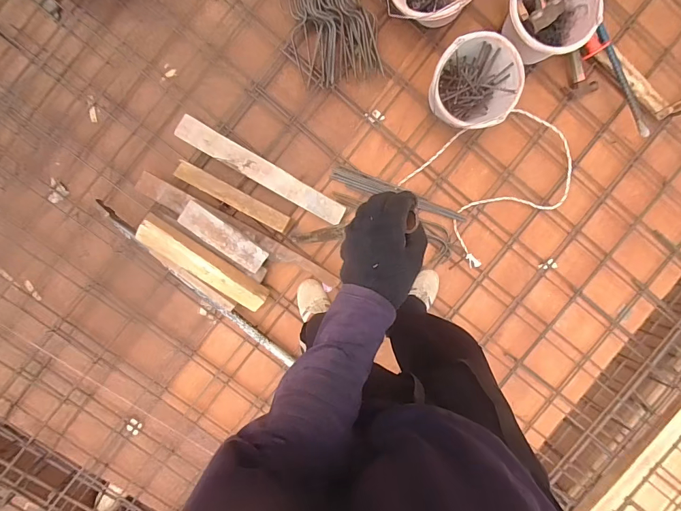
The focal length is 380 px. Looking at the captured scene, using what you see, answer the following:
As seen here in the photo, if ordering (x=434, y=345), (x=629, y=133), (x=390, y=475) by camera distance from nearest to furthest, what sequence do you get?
(x=390, y=475) → (x=434, y=345) → (x=629, y=133)

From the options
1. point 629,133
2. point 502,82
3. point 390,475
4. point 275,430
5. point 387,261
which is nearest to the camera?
point 390,475

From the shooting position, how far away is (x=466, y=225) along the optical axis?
4.035 ft

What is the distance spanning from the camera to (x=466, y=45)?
1.078 meters

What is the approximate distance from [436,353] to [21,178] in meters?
1.294

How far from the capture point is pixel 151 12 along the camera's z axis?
3.818 feet

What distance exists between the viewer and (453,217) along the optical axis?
3.987ft

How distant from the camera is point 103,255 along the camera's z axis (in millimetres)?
1236

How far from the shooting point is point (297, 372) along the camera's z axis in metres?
0.392

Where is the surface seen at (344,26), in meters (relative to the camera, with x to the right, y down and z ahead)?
(0.011, -0.670, 1.125)

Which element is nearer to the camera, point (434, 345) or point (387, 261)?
point (387, 261)

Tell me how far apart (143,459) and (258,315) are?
2.193 feet

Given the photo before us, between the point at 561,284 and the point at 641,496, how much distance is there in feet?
2.872

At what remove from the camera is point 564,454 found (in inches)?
52.07

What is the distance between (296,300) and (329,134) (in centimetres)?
53.5

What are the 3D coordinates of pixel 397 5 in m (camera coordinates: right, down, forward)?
(0.161, -0.708, 1.087)

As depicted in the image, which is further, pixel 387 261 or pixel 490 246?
pixel 490 246

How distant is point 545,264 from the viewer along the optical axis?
4.157 feet

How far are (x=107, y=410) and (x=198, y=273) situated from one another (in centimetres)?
61.6

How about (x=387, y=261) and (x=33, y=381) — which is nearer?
(x=387, y=261)

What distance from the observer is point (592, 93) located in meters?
1.248

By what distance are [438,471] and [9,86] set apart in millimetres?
1543

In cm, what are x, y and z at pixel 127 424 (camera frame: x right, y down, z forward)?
(-68.7, 54.7, 124.0)
